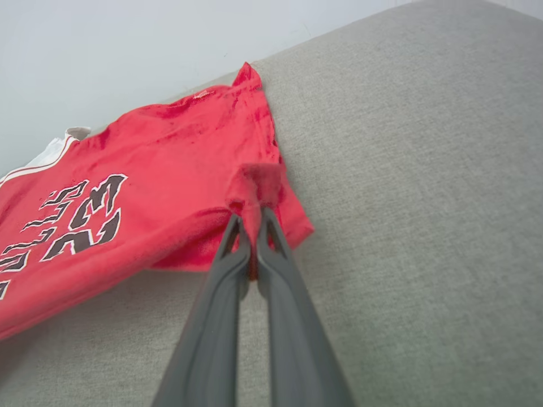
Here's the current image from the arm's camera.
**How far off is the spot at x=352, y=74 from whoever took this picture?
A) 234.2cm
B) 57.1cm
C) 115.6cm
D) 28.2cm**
D)

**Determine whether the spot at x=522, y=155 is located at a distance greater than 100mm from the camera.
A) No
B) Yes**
B)

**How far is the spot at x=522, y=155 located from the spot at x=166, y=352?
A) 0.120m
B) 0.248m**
B)

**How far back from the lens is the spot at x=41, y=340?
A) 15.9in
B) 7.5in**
B)

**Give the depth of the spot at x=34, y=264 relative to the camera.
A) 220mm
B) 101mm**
A)

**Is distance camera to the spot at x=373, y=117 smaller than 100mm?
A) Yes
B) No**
B)

